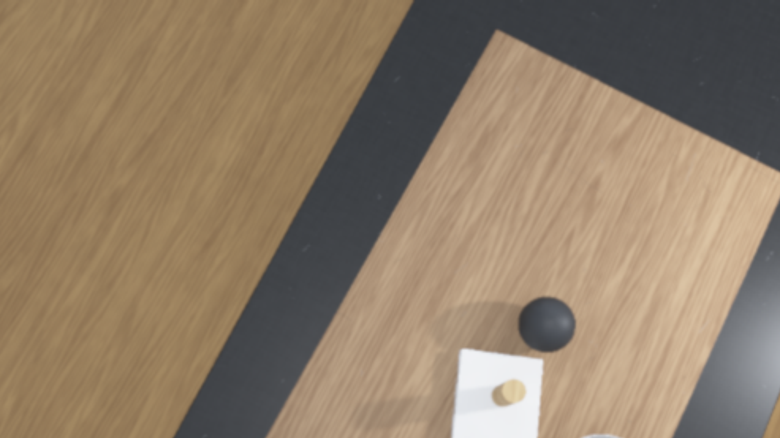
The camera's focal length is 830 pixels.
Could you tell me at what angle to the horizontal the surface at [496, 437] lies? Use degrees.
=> ~0°
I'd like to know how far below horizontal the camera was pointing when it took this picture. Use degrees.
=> ~72°
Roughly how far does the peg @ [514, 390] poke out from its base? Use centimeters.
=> ~5.2 cm
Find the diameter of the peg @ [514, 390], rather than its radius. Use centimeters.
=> ~2.3 cm
